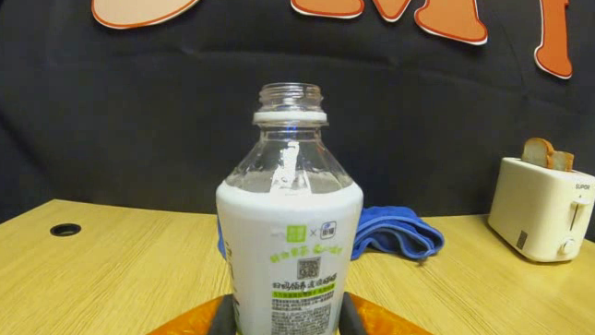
How far is the bottle near <290, 250> away from the crumpled blue cloth near <395, 230>? Roughly is fine.
about 33 cm
Estimate the distance that separates the spot at <218, 109> and the pale wood worktop near <64, 287>. Roughly is fine.
about 36 cm
Give the depth of the crumpled blue cloth near <395, 230> relative to the camera. Roughly is fine.
about 38 cm
